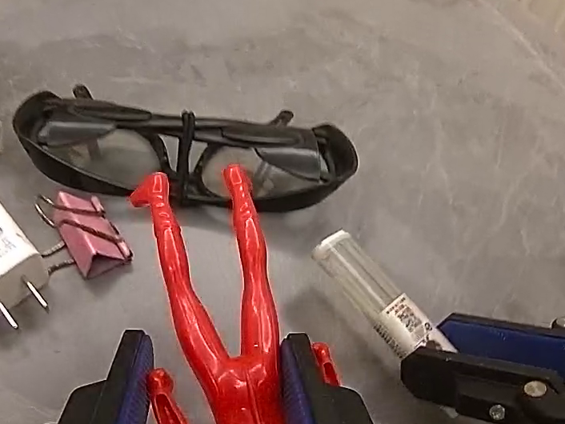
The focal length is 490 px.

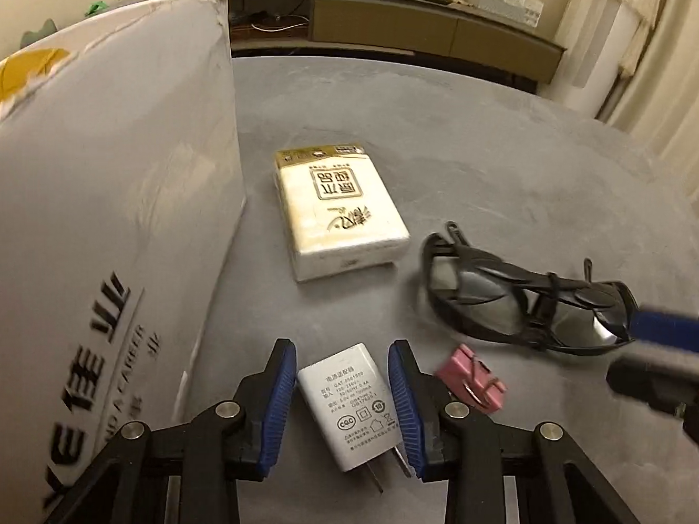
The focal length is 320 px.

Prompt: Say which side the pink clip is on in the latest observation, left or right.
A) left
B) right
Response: B

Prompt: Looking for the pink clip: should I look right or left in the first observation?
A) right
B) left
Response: B

